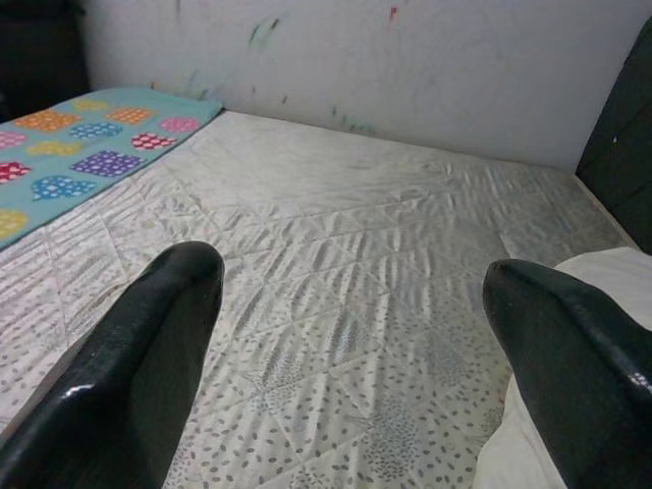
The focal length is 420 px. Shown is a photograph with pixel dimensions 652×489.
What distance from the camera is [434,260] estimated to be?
2.641 ft

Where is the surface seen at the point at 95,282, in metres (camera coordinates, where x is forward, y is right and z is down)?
(0.633, -0.362, 0.060)

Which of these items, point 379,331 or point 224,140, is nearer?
point 379,331

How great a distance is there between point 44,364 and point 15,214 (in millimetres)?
408

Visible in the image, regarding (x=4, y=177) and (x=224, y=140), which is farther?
(x=224, y=140)

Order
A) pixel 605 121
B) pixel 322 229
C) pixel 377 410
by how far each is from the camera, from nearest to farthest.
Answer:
pixel 377 410, pixel 322 229, pixel 605 121

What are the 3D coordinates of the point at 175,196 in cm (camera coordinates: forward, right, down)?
(89.3, -33.6, -10.3)

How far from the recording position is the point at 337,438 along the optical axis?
18.26 inches

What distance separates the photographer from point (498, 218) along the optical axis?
99.3 cm

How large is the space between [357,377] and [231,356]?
0.166 meters

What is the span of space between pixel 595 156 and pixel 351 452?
1.161 metres

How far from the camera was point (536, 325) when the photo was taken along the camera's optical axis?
80 mm

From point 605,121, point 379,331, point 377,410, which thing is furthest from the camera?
point 605,121

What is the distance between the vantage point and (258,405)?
0.486m

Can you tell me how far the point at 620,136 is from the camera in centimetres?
109.9

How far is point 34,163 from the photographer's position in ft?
3.085

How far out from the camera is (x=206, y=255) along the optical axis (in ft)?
0.300

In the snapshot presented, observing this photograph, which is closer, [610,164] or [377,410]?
[377,410]

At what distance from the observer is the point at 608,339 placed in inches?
2.50

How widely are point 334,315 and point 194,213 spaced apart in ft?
1.277

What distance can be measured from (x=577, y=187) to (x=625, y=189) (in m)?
0.176

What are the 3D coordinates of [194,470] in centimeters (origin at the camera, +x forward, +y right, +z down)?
(41.6, -13.9, 22.8)

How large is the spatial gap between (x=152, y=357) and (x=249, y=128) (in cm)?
132.9
